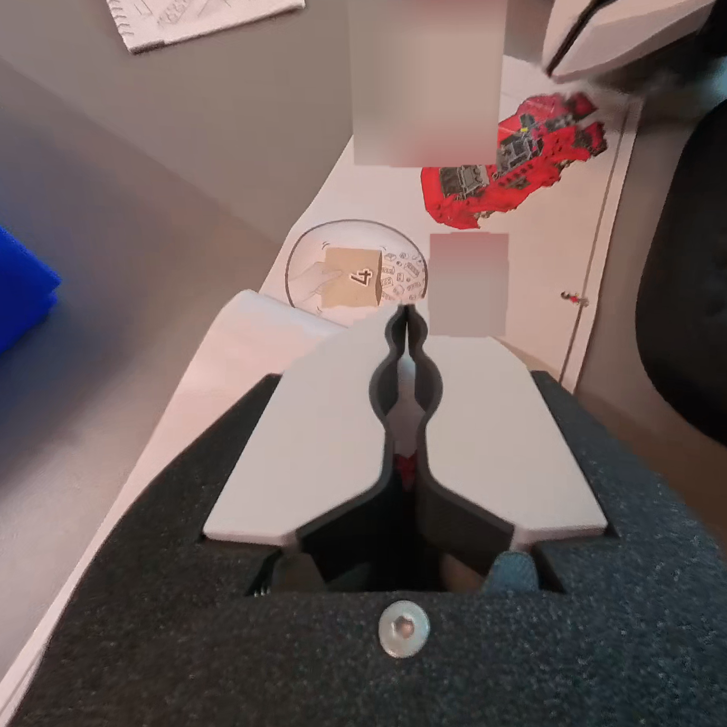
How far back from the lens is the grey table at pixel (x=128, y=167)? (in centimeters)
19.4 centimeters.

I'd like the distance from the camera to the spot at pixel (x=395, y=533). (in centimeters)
13.8 centimeters.

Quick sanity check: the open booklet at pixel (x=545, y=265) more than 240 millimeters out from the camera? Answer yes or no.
No.

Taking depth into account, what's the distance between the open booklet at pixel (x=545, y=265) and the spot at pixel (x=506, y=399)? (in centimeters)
10.7 centimeters.

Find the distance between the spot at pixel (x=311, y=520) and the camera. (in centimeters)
6.9 centimeters.

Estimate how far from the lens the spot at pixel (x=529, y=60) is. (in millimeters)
207 millimeters.

